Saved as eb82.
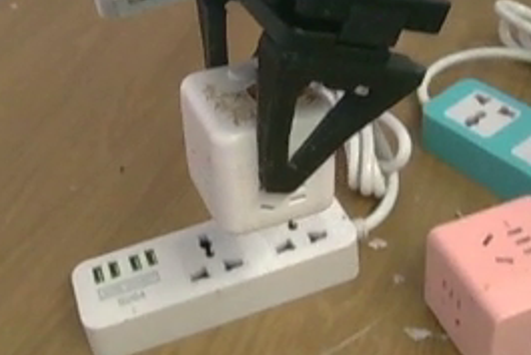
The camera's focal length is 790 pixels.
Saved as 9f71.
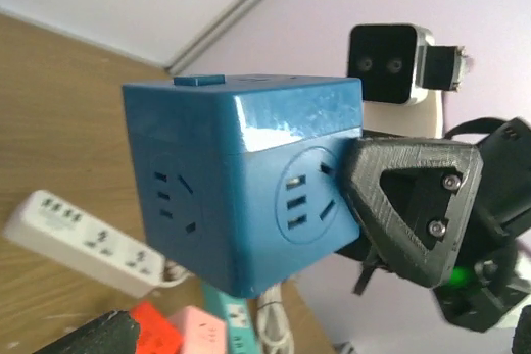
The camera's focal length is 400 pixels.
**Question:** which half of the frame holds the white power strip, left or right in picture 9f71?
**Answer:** left

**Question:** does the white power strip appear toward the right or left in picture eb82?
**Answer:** left

